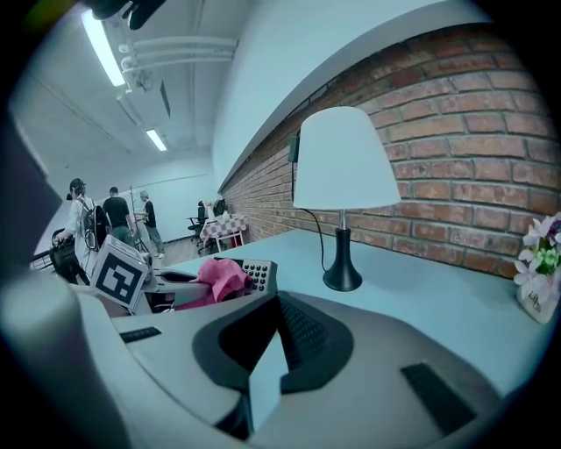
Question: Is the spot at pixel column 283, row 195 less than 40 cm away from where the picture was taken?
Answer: No.

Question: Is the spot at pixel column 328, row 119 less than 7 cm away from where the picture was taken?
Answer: No.

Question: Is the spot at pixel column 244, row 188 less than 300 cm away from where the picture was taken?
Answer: Yes.

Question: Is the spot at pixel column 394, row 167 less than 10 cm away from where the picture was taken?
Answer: No.

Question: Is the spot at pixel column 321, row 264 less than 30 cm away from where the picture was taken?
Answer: No.

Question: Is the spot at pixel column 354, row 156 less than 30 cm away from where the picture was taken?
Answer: Yes.

